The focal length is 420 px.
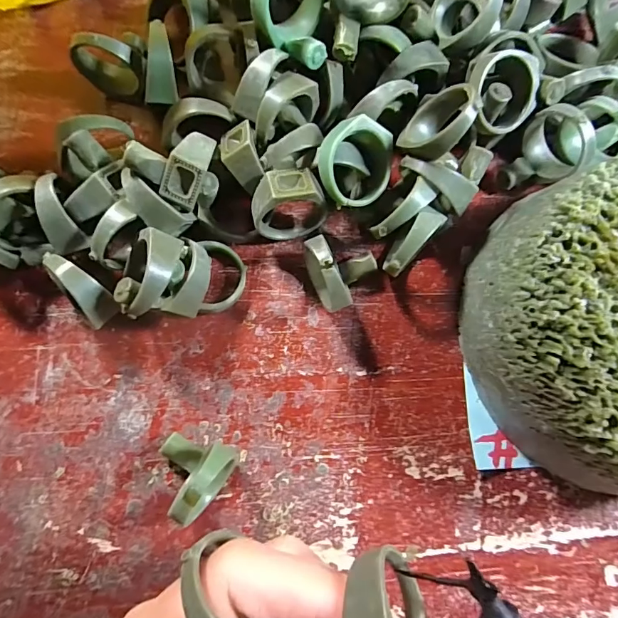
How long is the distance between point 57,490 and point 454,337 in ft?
0.50

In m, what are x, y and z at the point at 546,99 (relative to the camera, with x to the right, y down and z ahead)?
(0.084, -0.074, 0.149)

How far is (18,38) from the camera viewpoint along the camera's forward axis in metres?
0.18

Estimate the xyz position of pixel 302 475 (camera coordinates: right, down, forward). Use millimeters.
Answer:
(-2, 59, 149)

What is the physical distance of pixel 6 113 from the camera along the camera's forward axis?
0.17m

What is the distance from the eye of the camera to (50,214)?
13.9 cm

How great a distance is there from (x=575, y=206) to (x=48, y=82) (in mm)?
201

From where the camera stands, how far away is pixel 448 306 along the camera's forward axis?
0.16 metres

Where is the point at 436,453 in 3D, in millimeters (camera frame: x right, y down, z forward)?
(46, 52, 151)

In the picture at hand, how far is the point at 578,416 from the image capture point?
0.376 feet

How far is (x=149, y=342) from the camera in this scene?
156 millimetres

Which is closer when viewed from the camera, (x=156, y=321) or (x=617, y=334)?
(x=617, y=334)

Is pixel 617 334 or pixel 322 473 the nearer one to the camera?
pixel 617 334

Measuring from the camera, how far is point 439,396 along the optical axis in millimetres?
154

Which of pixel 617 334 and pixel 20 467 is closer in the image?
pixel 617 334

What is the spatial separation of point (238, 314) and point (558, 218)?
0.355ft

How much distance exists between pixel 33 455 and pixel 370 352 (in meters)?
0.13

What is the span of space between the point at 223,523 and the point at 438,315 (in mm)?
107

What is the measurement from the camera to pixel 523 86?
0.15 m

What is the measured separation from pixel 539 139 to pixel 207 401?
160 mm

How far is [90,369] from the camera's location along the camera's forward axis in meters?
0.15
